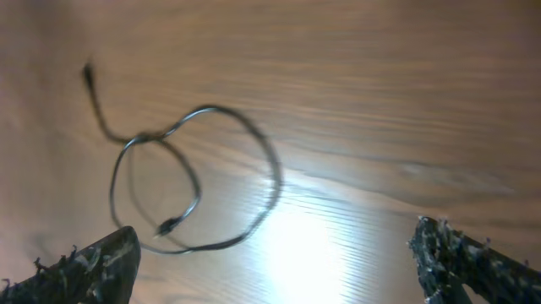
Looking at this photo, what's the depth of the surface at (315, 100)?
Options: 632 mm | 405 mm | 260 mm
260 mm
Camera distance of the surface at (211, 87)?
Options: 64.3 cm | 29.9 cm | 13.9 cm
29.9 cm
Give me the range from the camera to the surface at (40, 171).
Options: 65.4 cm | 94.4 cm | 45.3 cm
45.3 cm
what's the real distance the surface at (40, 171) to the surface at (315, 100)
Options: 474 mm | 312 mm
474 mm
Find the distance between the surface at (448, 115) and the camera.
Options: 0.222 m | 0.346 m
0.222 m
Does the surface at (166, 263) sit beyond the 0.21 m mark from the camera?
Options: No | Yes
Yes
